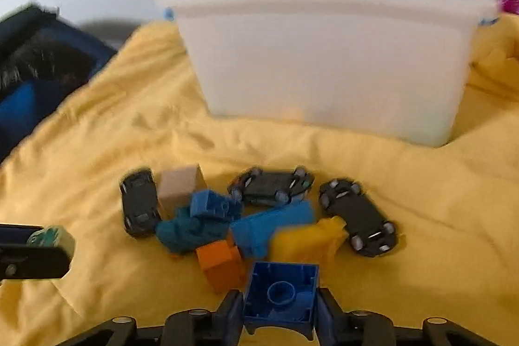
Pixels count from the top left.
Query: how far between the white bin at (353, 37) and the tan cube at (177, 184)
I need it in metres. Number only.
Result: 0.168
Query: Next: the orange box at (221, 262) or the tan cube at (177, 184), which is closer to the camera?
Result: orange box
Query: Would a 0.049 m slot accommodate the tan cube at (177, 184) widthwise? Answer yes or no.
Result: yes
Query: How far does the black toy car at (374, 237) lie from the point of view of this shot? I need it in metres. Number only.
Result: 0.215
